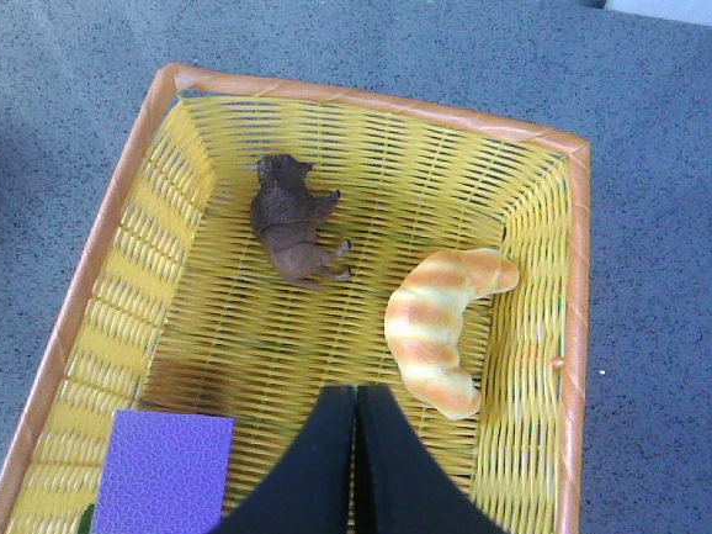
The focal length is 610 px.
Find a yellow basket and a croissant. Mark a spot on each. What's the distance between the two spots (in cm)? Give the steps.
Yellow basket: pixel (179, 320), depth: about 39.7 cm
Croissant: pixel (423, 326), depth: about 36.6 cm
Difference across the image: about 15.6 cm
Depth difference = 39.7 - 36.6 = 3.1 cm
Distance = sqrt(difference across the image^2 + depth difference^2) = sqrt(15.6^2 + 3.1^2) = 15.9 cm
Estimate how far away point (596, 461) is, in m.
0.392
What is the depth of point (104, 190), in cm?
44.8
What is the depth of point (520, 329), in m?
0.383
